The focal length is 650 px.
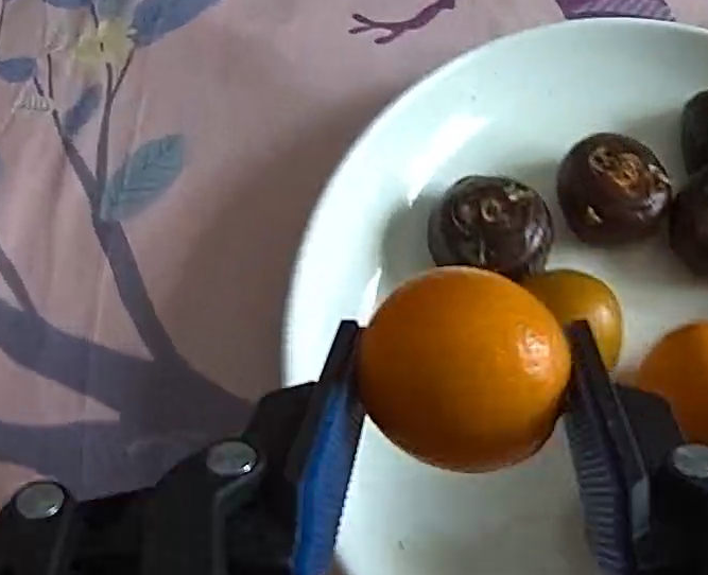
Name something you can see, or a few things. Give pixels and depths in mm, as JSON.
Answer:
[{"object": "white plate", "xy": [462, 92], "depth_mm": 214}]

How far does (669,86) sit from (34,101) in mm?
275

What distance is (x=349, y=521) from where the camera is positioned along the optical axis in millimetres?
160

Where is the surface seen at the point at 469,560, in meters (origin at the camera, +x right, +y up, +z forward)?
(0.029, -0.078, 0.171)

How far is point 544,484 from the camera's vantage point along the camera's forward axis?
18.3cm

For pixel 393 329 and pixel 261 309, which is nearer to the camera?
pixel 393 329

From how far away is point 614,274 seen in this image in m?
0.208

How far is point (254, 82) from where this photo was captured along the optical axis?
10.07 inches

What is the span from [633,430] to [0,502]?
0.667 feet

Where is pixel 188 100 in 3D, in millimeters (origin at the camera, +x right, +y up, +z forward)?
(-70, 74, 255)

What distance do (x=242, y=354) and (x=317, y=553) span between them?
0.440 ft

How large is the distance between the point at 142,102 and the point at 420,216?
0.132 metres

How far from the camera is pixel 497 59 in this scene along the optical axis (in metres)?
0.216

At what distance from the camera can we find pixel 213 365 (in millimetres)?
210

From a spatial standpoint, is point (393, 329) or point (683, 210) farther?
point (683, 210)

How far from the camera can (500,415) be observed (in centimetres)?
9.9

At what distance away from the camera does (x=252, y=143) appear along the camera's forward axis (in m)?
0.243

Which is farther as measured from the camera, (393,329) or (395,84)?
(395,84)
